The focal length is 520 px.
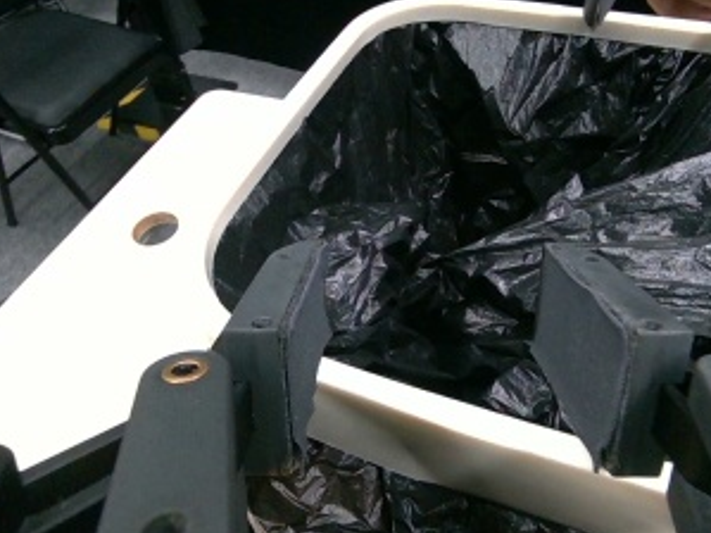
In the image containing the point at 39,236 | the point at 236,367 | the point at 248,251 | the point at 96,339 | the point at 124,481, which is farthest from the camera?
the point at 39,236

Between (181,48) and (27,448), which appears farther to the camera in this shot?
(181,48)

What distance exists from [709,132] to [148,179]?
1.873 ft

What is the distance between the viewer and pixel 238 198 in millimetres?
168

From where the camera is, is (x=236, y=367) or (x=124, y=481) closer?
(x=124, y=481)

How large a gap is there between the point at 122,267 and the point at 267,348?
0.51 meters

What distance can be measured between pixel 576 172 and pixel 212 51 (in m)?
1.84

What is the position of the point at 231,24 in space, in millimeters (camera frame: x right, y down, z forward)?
(-394, -776, 1671)

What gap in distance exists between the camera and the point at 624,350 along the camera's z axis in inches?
2.73

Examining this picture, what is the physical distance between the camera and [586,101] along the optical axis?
197mm

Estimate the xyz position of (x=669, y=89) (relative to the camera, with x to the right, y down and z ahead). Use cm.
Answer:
(11.7, -6.6, 18.3)

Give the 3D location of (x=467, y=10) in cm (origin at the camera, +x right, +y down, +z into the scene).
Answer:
(4.5, -10.3, 20.3)

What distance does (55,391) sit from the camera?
451mm

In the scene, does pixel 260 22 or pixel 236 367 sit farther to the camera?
pixel 260 22

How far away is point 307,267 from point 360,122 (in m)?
0.13

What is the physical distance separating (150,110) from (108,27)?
1.488 feet

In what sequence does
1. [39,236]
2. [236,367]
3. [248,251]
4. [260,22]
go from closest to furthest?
[236,367] → [248,251] → [39,236] → [260,22]

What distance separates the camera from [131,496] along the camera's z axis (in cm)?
5.2

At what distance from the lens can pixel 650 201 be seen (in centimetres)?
16.6

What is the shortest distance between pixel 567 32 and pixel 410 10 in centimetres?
6.3

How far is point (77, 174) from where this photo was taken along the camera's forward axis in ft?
5.33

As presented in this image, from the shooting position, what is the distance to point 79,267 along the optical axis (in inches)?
21.12

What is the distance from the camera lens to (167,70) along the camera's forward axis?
63.72 inches
